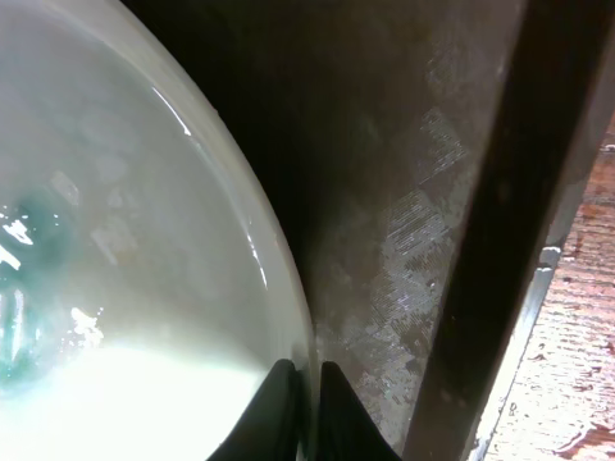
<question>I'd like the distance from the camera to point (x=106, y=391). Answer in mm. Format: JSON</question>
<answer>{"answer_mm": 129}</answer>
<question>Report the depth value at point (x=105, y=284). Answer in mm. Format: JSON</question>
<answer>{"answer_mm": 118}</answer>
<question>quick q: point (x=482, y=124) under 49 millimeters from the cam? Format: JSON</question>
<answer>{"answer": false}</answer>
